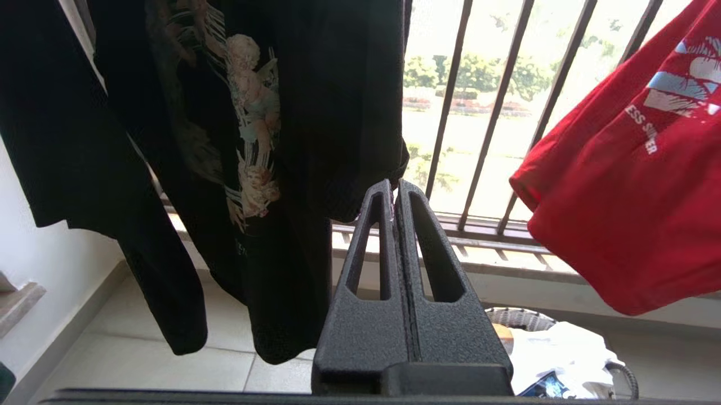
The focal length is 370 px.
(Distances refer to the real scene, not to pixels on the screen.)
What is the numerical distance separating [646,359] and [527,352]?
706 mm

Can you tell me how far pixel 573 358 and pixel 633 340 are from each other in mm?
665

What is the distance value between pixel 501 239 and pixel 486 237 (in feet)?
0.163

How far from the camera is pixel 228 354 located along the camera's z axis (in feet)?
4.059

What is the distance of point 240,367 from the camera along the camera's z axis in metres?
1.203

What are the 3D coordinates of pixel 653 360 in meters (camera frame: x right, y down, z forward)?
(1.012, 0.531, 1.256)

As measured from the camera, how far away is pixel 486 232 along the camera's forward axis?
1253 millimetres

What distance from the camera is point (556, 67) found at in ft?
3.123

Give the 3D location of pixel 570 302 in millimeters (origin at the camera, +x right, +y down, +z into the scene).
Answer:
(750, 342, 1303)

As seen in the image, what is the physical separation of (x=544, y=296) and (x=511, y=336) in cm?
45.4

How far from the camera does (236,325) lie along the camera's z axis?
51.59 inches

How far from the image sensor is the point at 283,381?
117.5 centimetres

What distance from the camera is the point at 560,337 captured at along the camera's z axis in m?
0.910

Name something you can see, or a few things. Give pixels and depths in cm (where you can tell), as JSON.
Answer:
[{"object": "black printed garment", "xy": [253, 141]}, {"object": "white T-shirt", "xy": [563, 349], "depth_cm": 88.2}, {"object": "laundry basket", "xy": [518, 317], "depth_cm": 100.6}]

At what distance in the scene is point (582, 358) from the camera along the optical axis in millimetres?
854
